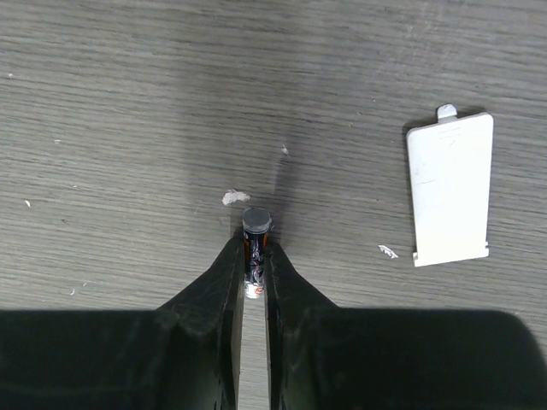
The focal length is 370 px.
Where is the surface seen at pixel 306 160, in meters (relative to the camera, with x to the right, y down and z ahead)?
(0.011, -0.015, 0.123)

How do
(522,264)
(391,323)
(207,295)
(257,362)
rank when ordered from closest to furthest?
(391,323) < (207,295) < (522,264) < (257,362)

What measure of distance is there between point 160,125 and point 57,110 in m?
0.03

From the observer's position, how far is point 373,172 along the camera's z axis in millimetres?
125

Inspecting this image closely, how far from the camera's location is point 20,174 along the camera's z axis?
0.437 ft

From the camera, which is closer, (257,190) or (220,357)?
(220,357)

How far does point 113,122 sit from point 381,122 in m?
0.09

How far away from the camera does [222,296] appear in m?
0.09

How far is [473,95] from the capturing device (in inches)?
4.20

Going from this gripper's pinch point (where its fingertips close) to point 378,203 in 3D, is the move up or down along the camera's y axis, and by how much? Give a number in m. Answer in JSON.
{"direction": "up", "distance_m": 0.018}

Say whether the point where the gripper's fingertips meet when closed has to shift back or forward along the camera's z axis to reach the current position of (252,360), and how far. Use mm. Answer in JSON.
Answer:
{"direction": "forward", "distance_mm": 58}

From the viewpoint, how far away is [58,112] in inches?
4.59

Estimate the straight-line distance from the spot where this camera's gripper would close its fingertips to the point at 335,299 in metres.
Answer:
0.05

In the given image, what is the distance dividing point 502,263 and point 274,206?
94 mm

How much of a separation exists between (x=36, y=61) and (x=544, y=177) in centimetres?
16.3

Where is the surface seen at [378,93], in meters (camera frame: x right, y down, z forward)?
(0.030, -0.032, 0.108)

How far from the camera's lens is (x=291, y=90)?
0.11m

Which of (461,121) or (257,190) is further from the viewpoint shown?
(257,190)

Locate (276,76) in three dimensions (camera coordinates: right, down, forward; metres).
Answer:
(0.001, -0.037, 0.106)

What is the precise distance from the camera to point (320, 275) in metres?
0.16

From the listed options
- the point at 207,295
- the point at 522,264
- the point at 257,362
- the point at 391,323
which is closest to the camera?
the point at 391,323

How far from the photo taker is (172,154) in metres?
0.12

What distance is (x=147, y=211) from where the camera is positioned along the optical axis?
0.14 m

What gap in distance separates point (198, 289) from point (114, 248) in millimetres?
81

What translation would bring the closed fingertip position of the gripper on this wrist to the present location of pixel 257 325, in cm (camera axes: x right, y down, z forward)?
(0.0, 4.4, 3.7)

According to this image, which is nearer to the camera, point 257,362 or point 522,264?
point 522,264

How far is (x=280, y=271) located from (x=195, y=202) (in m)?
0.05
